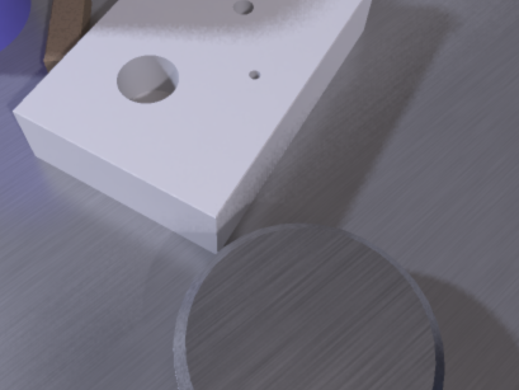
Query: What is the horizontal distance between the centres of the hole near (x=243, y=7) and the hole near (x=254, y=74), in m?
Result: 0.038 meters
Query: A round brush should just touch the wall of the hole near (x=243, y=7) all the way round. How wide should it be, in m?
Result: 0.009 meters
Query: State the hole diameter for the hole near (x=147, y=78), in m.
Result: 0.025 meters
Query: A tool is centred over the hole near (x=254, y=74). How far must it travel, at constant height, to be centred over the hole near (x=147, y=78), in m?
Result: 0.043 meters
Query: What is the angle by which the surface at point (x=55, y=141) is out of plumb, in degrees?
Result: 0°
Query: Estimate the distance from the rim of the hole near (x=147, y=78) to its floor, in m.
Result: 0.023 meters
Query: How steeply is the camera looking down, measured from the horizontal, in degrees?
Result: 60°
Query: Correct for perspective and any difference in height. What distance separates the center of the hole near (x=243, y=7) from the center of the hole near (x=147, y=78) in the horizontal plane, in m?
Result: 0.056 meters
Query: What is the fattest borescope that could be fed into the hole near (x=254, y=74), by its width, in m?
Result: 0.005 meters
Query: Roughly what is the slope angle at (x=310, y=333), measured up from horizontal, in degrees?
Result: 0°
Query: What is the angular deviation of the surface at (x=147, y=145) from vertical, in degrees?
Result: 90°
